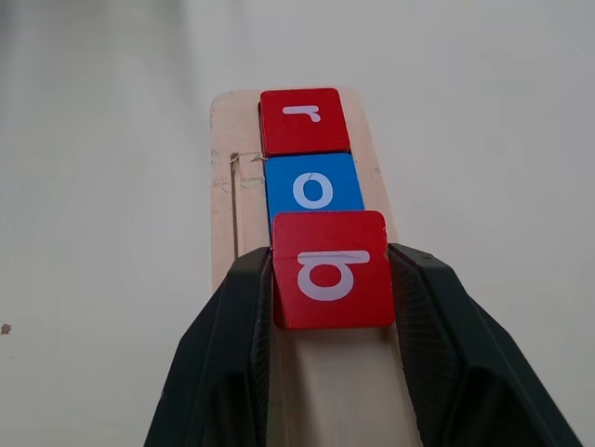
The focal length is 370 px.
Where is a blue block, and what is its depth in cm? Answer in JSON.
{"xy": [310, 183], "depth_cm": 12.6}
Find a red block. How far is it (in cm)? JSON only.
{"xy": [331, 267], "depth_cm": 9.7}
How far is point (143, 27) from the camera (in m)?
0.175
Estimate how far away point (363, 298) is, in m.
0.095
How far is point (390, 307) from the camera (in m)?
0.094
